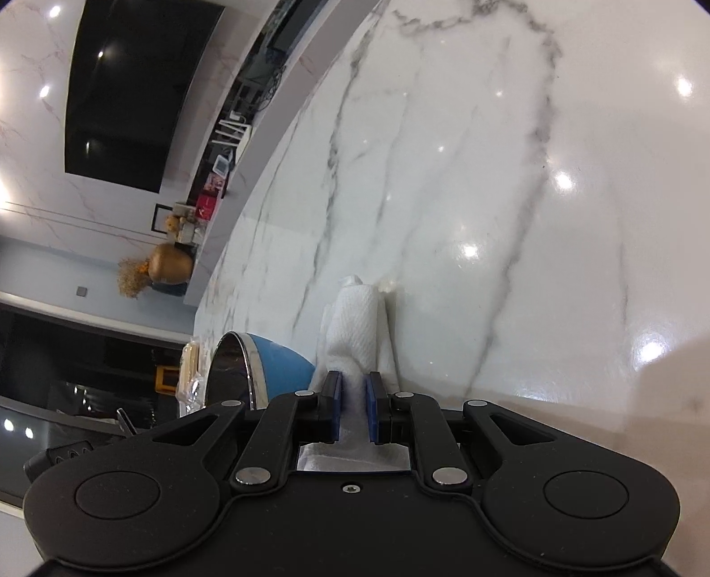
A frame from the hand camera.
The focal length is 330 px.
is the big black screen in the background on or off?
it looks off
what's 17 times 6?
it's 102
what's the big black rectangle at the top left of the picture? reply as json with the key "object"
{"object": "tv screen"}
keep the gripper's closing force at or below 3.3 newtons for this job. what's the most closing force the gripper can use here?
3.3 newtons
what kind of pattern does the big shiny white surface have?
It has grey marble-style veins running across it.
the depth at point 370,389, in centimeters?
about 10.9 cm
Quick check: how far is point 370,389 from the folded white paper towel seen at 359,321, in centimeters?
about 4.2 cm
